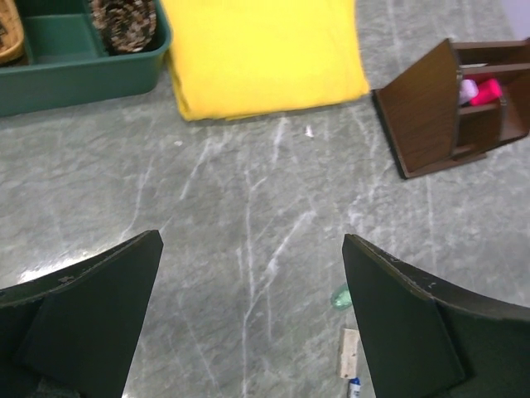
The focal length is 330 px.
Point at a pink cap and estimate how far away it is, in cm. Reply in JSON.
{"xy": [490, 91], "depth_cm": 42.8}
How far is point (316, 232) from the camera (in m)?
0.414
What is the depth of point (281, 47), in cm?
42.3
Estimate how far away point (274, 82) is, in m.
0.408
